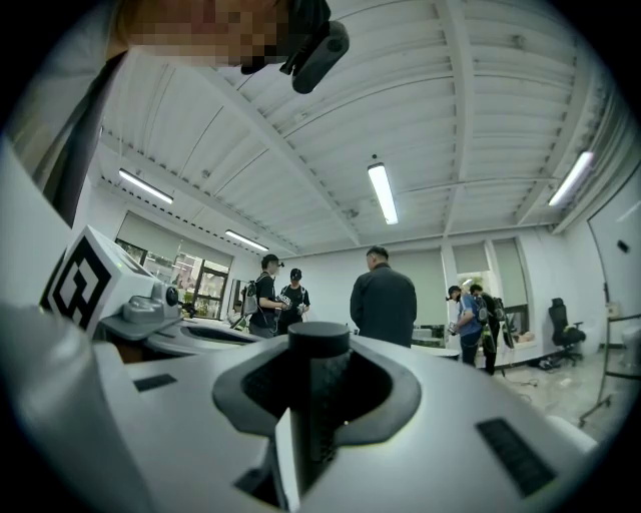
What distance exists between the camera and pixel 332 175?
6.174 ft

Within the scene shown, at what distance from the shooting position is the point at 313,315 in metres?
3.607

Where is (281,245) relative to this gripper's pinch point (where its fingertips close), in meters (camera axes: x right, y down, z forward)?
(-1.037, -0.379, 3.680)

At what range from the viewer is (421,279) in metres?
2.805

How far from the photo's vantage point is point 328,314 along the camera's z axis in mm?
3443

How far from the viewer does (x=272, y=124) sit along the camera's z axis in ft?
4.024

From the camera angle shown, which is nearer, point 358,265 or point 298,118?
point 298,118

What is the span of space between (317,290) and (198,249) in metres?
3.659

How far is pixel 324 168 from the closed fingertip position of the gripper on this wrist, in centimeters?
206.3

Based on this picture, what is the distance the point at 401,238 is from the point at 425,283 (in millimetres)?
1040

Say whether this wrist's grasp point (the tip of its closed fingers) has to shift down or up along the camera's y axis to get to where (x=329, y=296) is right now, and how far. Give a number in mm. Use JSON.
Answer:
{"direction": "down", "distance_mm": 844}

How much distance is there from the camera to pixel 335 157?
1.611 m

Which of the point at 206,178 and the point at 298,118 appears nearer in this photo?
the point at 298,118

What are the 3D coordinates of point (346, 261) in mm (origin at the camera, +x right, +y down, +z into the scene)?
(562, 56, 3634)

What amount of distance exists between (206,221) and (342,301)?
3875 mm

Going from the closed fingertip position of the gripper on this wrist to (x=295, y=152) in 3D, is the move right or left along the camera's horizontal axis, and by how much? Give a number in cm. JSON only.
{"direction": "left", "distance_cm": 31.0}

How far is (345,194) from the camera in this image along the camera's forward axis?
2.199 meters

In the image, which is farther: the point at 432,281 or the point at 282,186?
the point at 432,281

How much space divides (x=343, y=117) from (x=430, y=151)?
41.72 inches

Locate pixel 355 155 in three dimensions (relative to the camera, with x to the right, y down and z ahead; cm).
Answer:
(37.6, -120.2, 155.2)

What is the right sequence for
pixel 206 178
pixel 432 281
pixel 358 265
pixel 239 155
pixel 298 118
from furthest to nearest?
pixel 358 265, pixel 432 281, pixel 206 178, pixel 239 155, pixel 298 118

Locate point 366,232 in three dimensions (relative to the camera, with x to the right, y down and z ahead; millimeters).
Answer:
(943, -562, 3209)

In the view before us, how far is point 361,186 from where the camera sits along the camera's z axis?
2018 mm

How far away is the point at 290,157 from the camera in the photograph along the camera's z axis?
149.0 centimetres

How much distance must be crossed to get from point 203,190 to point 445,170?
149.59 inches

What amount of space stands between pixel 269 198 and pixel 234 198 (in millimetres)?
691

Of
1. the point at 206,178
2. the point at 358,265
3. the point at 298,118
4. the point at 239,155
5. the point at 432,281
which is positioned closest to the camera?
the point at 298,118
